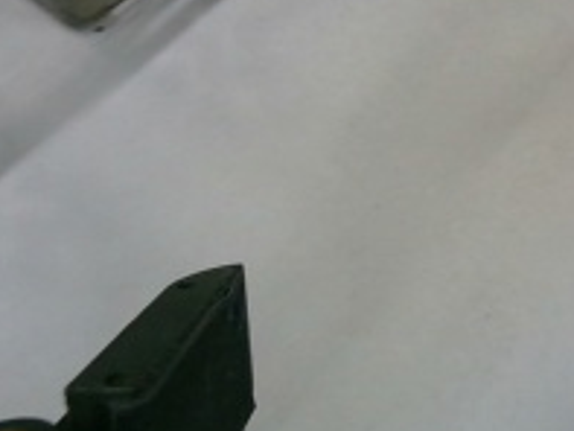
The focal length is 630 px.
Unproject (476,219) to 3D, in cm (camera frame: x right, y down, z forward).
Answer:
(6.5, 0.1, 21.2)

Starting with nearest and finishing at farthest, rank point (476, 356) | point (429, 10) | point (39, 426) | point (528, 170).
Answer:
point (39, 426)
point (476, 356)
point (528, 170)
point (429, 10)

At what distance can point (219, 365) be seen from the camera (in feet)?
0.293

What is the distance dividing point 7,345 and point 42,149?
65mm

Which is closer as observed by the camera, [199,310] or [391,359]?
[199,310]

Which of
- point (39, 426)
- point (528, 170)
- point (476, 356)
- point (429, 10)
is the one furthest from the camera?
point (429, 10)

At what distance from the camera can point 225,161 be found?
223 mm

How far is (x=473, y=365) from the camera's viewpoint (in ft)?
0.633

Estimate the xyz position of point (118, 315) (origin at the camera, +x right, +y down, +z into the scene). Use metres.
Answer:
(-0.050, 0.031, 0.205)

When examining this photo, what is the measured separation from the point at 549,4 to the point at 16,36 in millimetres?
198

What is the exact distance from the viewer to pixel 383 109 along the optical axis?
22.9 centimetres

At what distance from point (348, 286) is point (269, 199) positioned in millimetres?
40

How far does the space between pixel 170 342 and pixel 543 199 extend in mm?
171

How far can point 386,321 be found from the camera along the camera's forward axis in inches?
7.87

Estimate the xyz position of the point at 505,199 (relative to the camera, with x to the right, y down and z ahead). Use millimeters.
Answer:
(77, -6, 214)

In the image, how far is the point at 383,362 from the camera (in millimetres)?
195

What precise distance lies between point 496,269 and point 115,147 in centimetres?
13.4

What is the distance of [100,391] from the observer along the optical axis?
0.070 m

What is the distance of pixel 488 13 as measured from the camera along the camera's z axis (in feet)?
0.801

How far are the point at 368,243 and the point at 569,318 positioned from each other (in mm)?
72

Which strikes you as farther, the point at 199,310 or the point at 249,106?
the point at 249,106

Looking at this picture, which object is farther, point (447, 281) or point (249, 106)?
point (249, 106)

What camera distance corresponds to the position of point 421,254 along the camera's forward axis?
0.208 m
